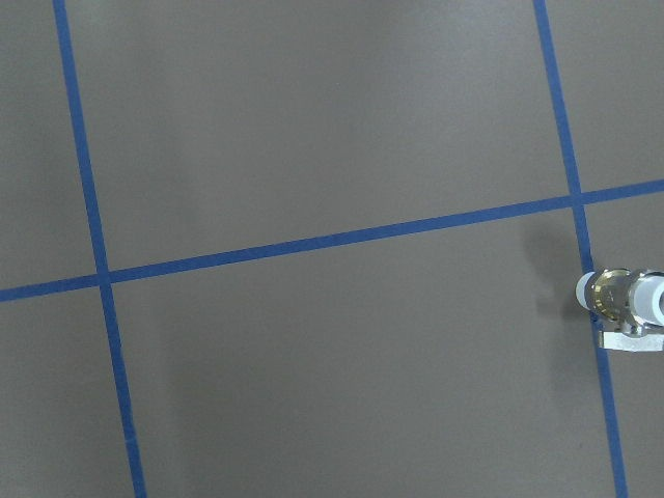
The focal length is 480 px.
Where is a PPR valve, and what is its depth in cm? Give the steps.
Location: (626, 298)
Edge pixels: (619, 269), (619, 349)
Span in the image = 349 − 269 = 80 px
True span ≈ 5.9 cm
Distance from the camera = focal length × true span / span in the image = 480 × 5.9 / 80 = 35.4 cm
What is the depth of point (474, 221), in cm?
40.0
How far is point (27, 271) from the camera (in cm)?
40.1
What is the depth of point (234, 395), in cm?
40.2
